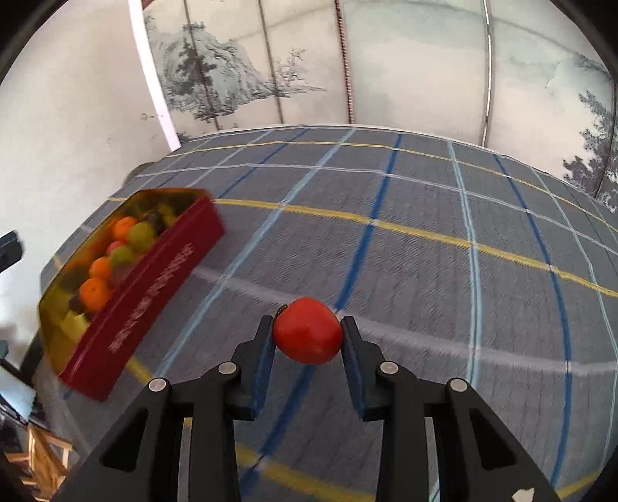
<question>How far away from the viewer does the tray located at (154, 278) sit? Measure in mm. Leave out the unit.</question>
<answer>170</answer>
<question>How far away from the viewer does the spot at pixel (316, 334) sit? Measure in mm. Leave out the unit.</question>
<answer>102</answer>
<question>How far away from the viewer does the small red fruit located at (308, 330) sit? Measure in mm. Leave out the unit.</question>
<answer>102</answer>
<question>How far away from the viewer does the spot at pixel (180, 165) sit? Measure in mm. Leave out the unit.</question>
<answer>463</answer>
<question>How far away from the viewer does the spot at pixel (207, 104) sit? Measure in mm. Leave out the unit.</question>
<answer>1147</answer>
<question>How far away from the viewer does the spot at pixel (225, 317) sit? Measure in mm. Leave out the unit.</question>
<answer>171</answer>
